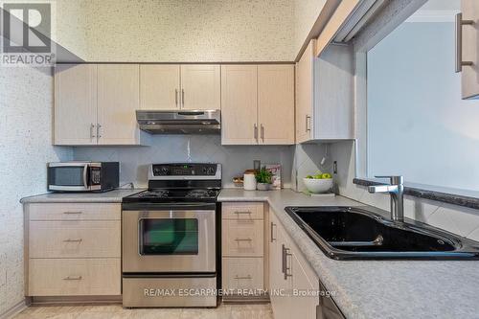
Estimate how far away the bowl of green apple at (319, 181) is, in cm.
214.3
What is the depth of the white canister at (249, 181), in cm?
262.7
